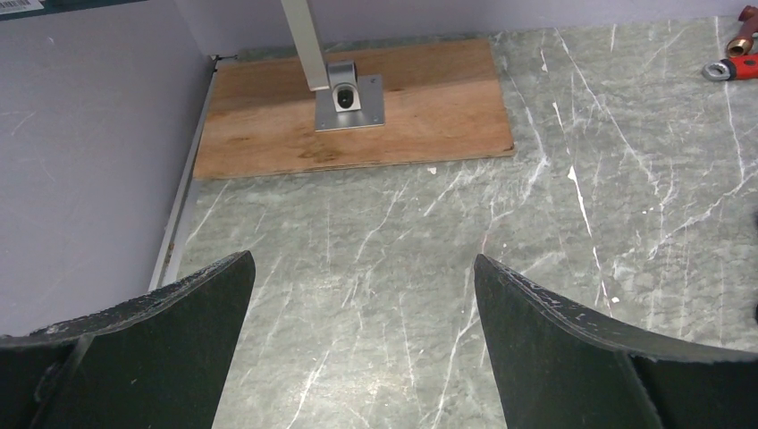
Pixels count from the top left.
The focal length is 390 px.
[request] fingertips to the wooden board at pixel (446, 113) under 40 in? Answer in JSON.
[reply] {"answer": true}
